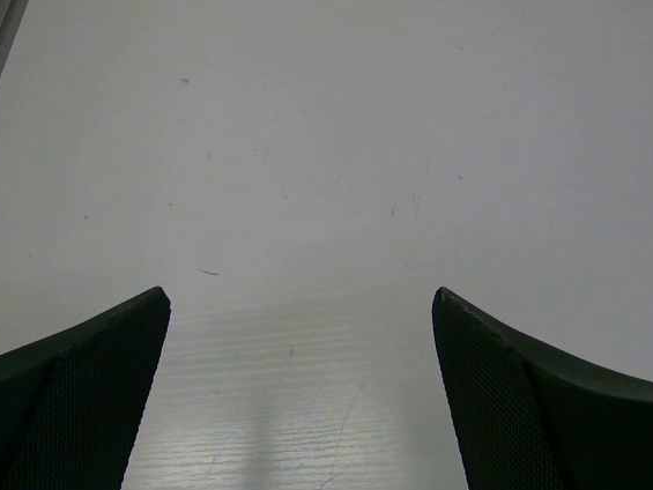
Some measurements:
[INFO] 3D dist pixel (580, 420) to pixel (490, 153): 24.6 cm
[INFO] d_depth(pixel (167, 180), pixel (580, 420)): 22.1 cm
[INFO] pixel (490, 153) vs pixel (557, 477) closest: pixel (557, 477)
